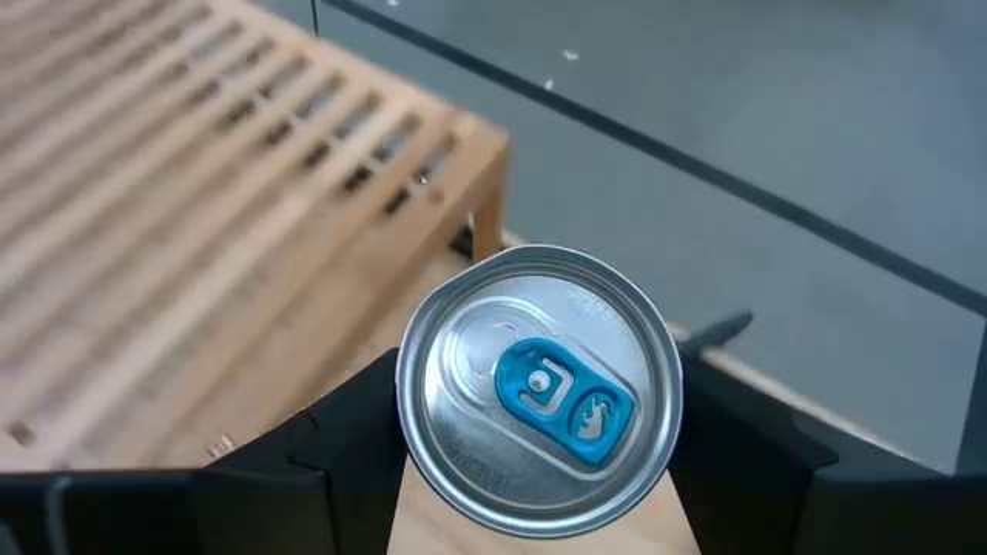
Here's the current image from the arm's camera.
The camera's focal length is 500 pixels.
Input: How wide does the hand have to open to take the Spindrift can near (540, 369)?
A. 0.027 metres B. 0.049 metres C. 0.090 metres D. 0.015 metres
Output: B. 0.049 metres
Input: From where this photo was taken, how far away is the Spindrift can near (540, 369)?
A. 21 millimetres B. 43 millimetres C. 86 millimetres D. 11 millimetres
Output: C. 86 millimetres
